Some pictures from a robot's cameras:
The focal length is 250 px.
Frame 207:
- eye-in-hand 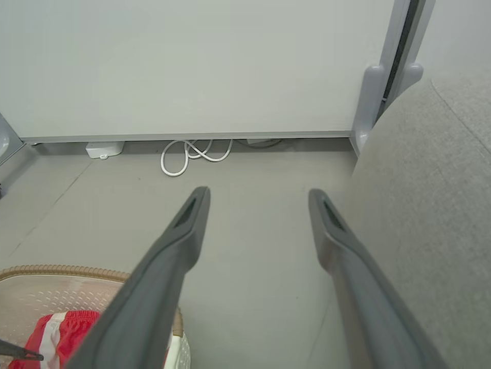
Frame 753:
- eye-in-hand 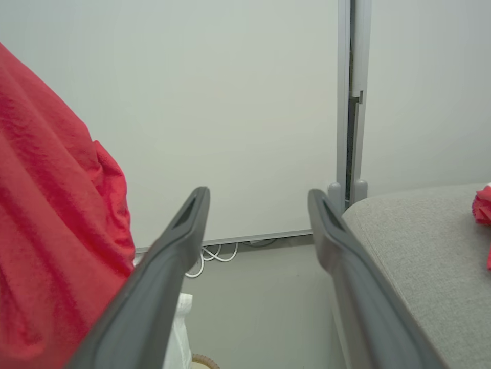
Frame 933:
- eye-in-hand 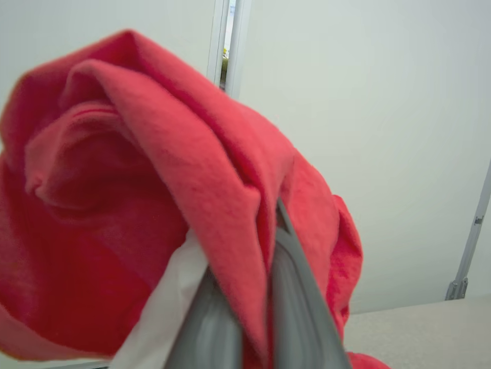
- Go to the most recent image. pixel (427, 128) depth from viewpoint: 71.9 cm
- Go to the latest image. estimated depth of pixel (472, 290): 86.0 cm
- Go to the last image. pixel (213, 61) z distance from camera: 54.3 cm
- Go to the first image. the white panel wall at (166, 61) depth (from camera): 53.5 cm
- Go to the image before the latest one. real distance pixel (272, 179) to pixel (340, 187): 20.9 cm
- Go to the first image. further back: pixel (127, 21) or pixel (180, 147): Pixel (180, 147)
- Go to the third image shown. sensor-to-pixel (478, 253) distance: 84.3 cm
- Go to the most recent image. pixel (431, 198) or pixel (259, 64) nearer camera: Pixel (259, 64)
